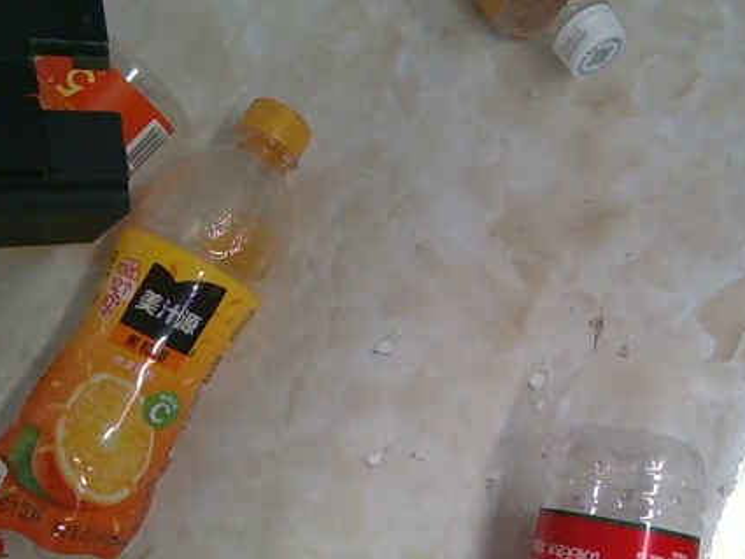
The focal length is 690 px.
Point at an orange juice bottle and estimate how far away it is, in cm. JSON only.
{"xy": [65, 481], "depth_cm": 24.9}
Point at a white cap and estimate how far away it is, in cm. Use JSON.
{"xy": [588, 42], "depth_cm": 31.3}
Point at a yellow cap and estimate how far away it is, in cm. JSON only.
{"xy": [272, 120], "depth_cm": 29.8}
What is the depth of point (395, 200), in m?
0.34
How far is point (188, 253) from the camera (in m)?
0.27
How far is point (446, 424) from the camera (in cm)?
31.6
